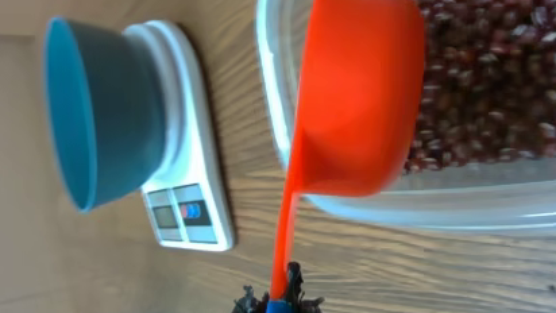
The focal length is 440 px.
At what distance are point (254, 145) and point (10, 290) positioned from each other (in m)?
0.976

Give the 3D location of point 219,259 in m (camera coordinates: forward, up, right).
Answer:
(0.412, -0.097, -0.055)

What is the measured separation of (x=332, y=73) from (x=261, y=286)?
0.279 meters

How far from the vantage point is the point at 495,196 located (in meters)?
0.119

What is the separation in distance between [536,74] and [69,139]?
428 mm

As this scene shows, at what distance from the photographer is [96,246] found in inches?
31.40

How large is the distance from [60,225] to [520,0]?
1.116 metres

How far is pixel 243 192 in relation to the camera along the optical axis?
1.185ft

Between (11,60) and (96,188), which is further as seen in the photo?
(11,60)

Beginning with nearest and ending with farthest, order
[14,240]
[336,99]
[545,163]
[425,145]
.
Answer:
[336,99]
[545,163]
[425,145]
[14,240]

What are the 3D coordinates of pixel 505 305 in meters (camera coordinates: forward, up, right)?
(0.192, -0.067, 0.103)

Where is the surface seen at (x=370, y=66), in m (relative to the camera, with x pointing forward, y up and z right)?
(0.111, 0.023, 0.024)

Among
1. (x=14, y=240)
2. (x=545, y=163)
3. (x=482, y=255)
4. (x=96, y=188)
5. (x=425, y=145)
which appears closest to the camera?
(x=545, y=163)

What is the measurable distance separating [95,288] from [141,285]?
0.297m

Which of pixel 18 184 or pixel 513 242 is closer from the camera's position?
pixel 513 242

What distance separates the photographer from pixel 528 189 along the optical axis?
11.3cm

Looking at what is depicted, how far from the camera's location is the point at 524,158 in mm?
147

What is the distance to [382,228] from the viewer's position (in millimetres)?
246

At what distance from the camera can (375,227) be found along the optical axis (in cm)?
25.0

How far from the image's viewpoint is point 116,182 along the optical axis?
0.351 m

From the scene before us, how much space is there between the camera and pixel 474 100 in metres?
0.162

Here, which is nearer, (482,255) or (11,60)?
(482,255)

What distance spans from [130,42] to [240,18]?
0.341 feet
